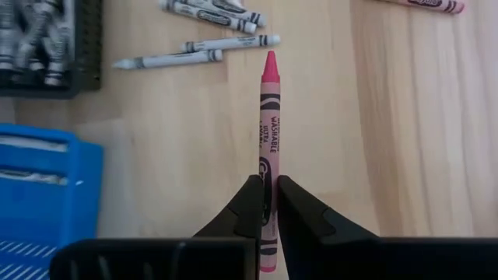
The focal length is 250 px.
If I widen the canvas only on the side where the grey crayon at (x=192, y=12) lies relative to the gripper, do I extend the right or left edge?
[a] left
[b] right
[a]

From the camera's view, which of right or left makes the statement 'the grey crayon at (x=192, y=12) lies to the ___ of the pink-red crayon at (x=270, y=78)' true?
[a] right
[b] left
[b]

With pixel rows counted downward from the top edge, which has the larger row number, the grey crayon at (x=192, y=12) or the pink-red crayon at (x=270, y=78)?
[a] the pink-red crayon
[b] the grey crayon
[a]

